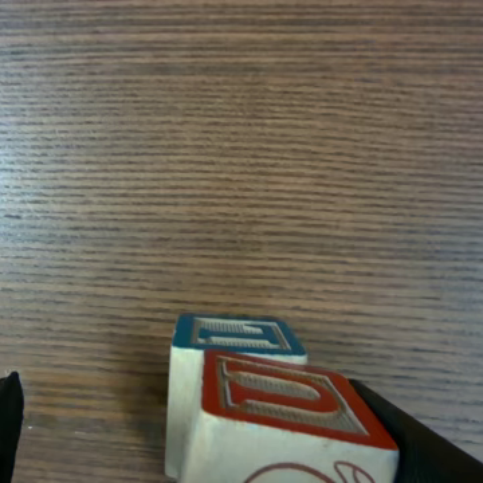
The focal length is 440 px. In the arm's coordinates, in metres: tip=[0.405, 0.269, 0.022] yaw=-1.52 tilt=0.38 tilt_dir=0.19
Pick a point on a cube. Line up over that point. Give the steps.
Cube: pixel (287, 428)
Where the gripper would land: (177, 400)
Gap right in the picture ≈ 0.017 m
Gap up in the picture ≈ 0.009 m (measured parallel to the ground, though from here the point appears below the landing spot)
Picture right, in the arm's axes = (cos(yaw), sin(yaw)) = (cos(-1.52), sin(-1.52)) = (0.051, -0.999)
Picture up, in the arm's axes = (-sin(yaw), cos(yaw)) = (0.999, 0.051)
Move = gap right * picture right + gap up * picture up = 0.017 * (0.051, -0.999) + 0.009 * (0.999, 0.051) = (0.010, -0.017) m
Goal = tip + move = (0.405, 0.269) + (0.010, -0.017) = (0.415, 0.252) m
Distance to move = sqrt(0.010^2 + (-0.017)^2) = 0.01972 m
Lined up before moving (within 0.02 m)? 0.01972 < 0.02, so yes
